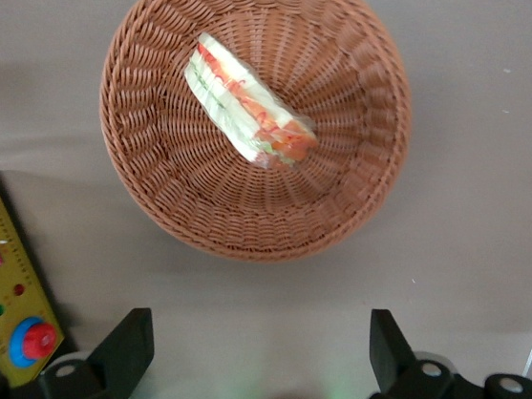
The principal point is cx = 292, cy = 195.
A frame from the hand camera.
- In mm, what is the displacement from the camera's optical center to the red button? Use the axes x right, y down, z forward.
= [-304, 176, 445]
- Measured from the gripper fingertips, where does the sandwich sit? Use mm and the camera axes x right, y down, z forward, and give x, y, z.
= [-20, -114, 122]
